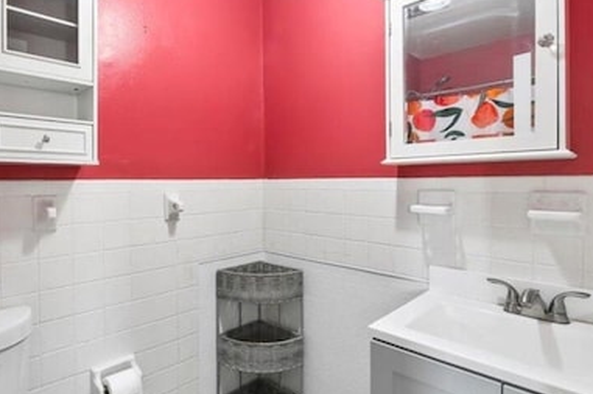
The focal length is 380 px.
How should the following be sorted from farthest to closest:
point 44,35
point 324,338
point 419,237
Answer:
1. point 324,338
2. point 419,237
3. point 44,35

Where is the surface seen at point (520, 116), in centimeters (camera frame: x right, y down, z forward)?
(67, -25, 127)

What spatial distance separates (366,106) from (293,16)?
70cm

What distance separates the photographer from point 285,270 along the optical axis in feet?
6.67

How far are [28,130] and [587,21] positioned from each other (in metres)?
1.78

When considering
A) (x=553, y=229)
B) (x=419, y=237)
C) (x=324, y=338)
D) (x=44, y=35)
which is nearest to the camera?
(x=44, y=35)

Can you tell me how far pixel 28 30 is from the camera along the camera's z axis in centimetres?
110

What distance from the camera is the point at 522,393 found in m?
1.03

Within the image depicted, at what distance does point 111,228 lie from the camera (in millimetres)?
1468

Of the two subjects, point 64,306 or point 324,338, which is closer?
point 64,306

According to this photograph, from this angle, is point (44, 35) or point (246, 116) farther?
point (246, 116)

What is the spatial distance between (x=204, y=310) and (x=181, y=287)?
0.63 ft

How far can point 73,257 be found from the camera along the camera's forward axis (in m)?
1.35

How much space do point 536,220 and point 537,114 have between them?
0.36m

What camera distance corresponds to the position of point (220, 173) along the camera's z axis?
76.2 inches

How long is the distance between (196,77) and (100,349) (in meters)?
1.31

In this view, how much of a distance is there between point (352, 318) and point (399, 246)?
415 millimetres

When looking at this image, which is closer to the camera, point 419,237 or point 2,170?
point 2,170

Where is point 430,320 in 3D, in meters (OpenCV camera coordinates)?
(0.45, 0.43, 1.43)

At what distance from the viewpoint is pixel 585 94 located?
1311mm

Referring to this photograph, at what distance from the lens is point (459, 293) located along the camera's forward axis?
60.2 inches

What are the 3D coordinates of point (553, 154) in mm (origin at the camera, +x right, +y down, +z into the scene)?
(723, -126, 1214)

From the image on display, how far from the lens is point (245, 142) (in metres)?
2.08
